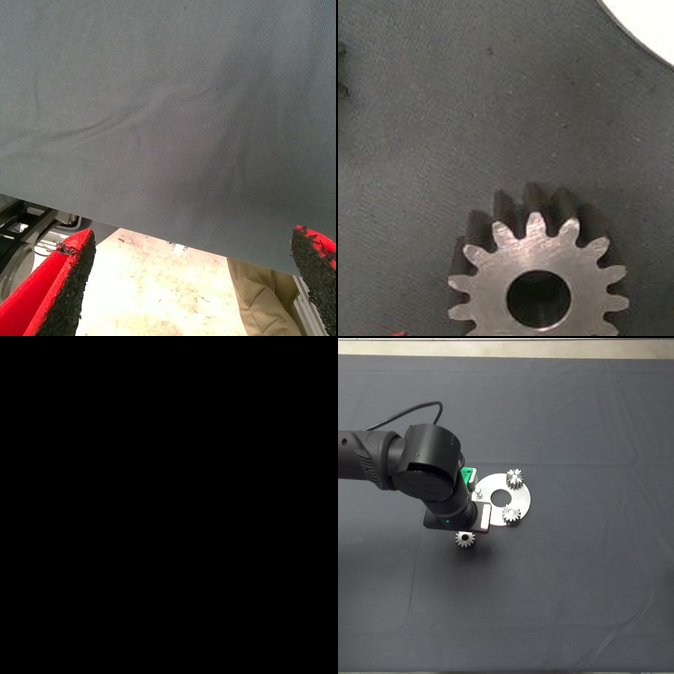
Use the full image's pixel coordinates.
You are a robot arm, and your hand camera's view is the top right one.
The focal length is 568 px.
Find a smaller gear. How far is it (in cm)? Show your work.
Pixel: (538, 297)
Edge pixels: (448, 283), (623, 276)
Span in the image = √((623 - 448)² + (283 - 276)²) = 175 px
Physical span ≈ 4.1 cm
Depth = focal length × physical span / span in the image = 568 × 4.1 / 175 = 13.3 cm
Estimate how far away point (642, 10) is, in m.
0.127
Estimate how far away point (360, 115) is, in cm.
14.0
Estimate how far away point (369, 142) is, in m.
0.143
